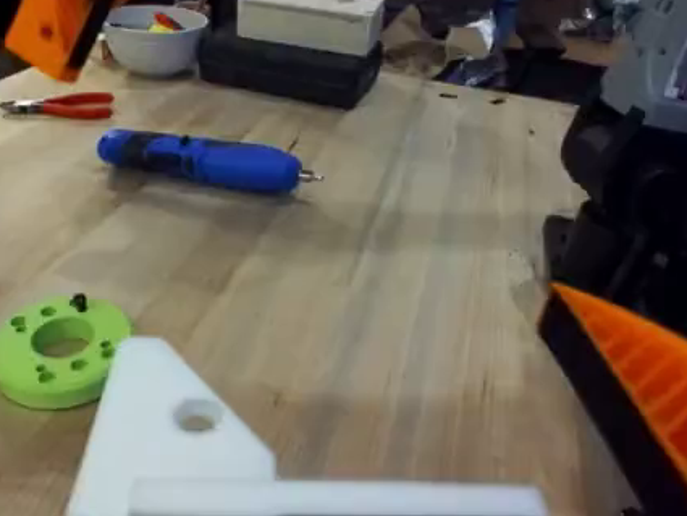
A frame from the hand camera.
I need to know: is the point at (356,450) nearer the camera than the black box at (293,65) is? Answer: yes
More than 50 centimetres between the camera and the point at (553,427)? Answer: no
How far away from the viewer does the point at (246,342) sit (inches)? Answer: Maybe 16 inches.
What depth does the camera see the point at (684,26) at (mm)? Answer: Estimated at 385 millimetres.
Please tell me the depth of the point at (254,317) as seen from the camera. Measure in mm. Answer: It's 426 millimetres away.
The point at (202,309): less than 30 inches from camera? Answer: yes
